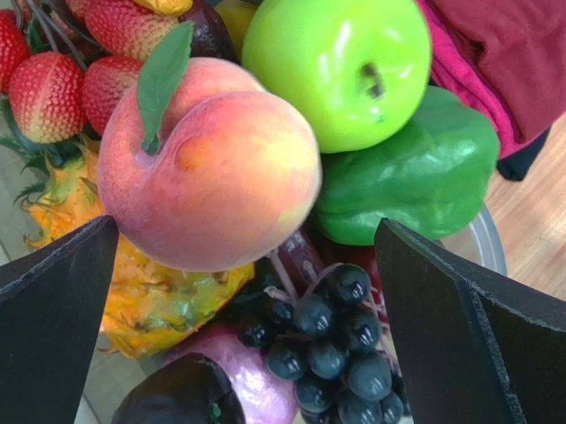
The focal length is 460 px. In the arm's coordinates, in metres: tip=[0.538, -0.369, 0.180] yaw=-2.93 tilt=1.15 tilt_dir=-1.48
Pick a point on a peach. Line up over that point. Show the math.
Peach: pixel (214, 169)
Going straight down, the gripper lands at: (246, 231)
Gap right in the picture ≈ -0.015 m
Gap up in the picture ≈ 0.014 m
Picture right, in the arm's axes = (cos(yaw), sin(yaw)) = (cos(-2.93), sin(-2.93)) = (-0.978, -0.210)
Picture up, in the arm's axes = (-sin(yaw), cos(yaw)) = (0.210, -0.978)
Move = gap right · picture right + gap up · picture up = -0.015 · (-0.978, -0.210) + 0.014 · (0.210, -0.978) = (0.018, -0.011) m
Target = tip + move = (0.538, -0.369) + (0.018, -0.011) = (0.556, -0.380) m
Length of the move = √(0.018² + (-0.011)²) = 0.021 m
Lined up already (within 0.02 m)? 0.021 ≥ 0.02, so no
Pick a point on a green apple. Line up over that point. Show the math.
Green apple: pixel (342, 52)
Going straight down, the gripper lands at: (246, 231)
Gap right in the picture ≈ 0.035 m
Gap up in the picture ≈ 0.067 m
Picture right, in the arm's axes = (cos(yaw), sin(yaw)) = (cos(-2.93), sin(-2.93)) = (-0.978, -0.210)
Picture up, in the arm's axes = (-sin(yaw), cos(yaw)) = (0.210, -0.978)
Move = gap right · picture right + gap up · picture up = 0.035 · (-0.978, -0.210) + 0.067 · (0.210, -0.978) = (-0.020, -0.073) m
Target = tip + move = (0.538, -0.369) + (-0.020, -0.073) = (0.518, -0.442) m
Length of the move = √((-0.020)² + (-0.073)²) = 0.076 m
Lined up already (within 0.02 m)? 0.076 ≥ 0.02, so no
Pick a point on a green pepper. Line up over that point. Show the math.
Green pepper: pixel (417, 169)
Going straight down, the gripper lands at: (246, 231)
Gap right in the picture ≈ 0.086 m
Gap up in the picture ≈ 0.035 m
Picture right, in the arm's axes = (cos(yaw), sin(yaw)) = (cos(-2.93), sin(-2.93)) = (-0.978, -0.210)
Picture up, in the arm's axes = (-sin(yaw), cos(yaw)) = (0.210, -0.978)
Move = gap right · picture right + gap up · picture up = 0.086 · (-0.978, -0.210) + 0.035 · (0.210, -0.978) = (-0.077, -0.052) m
Target = tip + move = (0.538, -0.369) + (-0.077, -0.052) = (0.461, -0.421) m
Length of the move = √((-0.077)² + (-0.052)²) = 0.093 m
Lined up already (within 0.02 m)? 0.093 ≥ 0.02, so no
